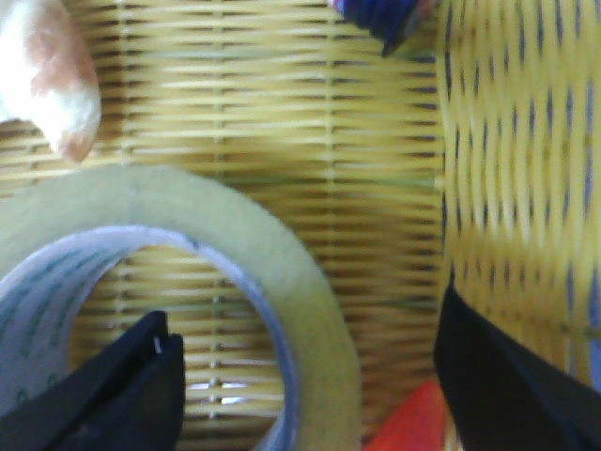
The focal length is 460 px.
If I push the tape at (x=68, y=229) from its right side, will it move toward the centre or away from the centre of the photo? away from the centre
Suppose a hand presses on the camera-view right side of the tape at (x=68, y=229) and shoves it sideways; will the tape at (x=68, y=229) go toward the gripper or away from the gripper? away from the gripper
